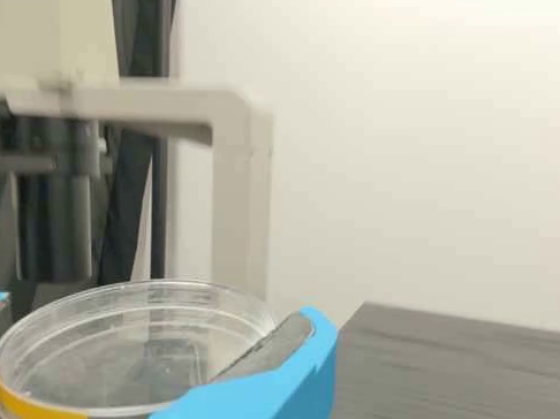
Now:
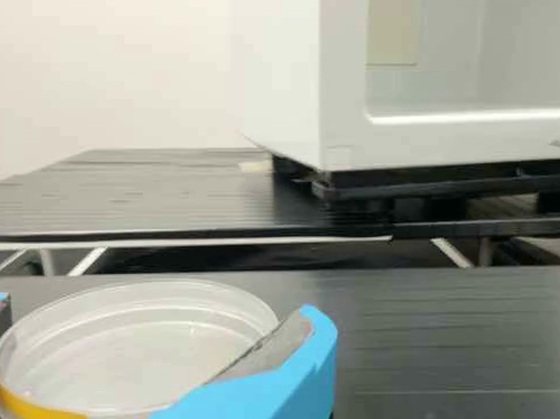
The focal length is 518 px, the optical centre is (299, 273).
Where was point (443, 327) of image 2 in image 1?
out of view
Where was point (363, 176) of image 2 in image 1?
out of view
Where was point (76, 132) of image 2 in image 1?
[341, 275]
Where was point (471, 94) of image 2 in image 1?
out of view
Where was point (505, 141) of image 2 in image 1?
out of view
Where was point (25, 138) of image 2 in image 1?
[291, 273]
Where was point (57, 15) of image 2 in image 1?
[351, 165]
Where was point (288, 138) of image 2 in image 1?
out of view
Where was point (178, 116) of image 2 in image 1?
[452, 276]
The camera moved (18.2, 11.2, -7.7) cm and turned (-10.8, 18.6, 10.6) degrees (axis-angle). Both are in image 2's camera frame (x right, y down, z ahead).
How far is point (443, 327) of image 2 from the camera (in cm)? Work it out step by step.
Match in image 1: out of view, so can't triangulate
Depth ~ 21.5 cm
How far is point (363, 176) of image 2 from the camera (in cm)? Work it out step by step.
Match in image 1: out of view, so can't triangulate
Depth ~ 38.9 cm
